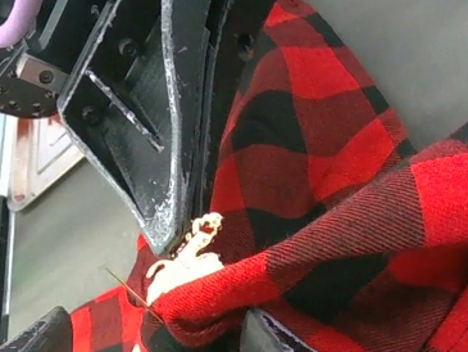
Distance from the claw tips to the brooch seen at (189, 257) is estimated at 2 centimeters.
